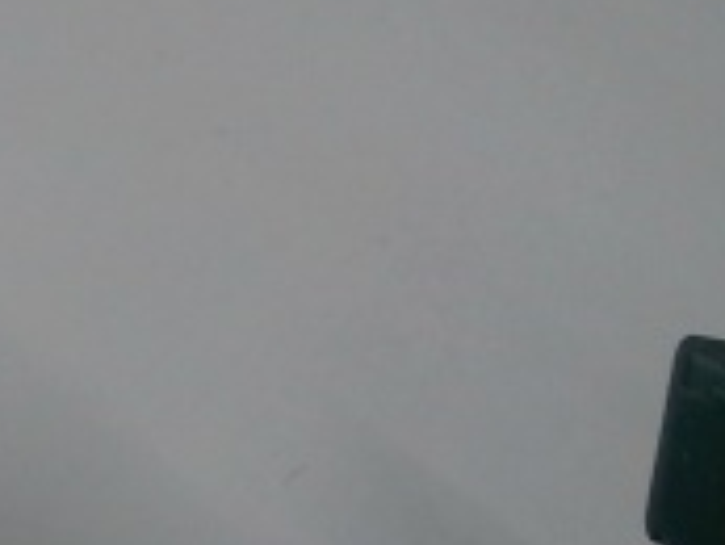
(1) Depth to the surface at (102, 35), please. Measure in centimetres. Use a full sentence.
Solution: The surface at (102, 35) appears at a camera distance of 21.4 centimetres.
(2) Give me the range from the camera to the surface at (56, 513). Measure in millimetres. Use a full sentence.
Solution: In this image, the depth of the surface at (56, 513) is roughly 126 millimetres.
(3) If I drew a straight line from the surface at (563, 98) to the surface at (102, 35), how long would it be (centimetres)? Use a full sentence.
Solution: Measured point to point, the surface at (563, 98) and the surface at (102, 35) are 13.3 centimetres apart.
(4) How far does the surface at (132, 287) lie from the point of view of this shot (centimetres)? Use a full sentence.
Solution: From the lens, the surface at (132, 287) is about 16.3 centimetres away.
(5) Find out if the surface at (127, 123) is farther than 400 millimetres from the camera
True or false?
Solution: false
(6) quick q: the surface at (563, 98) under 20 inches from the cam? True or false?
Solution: true
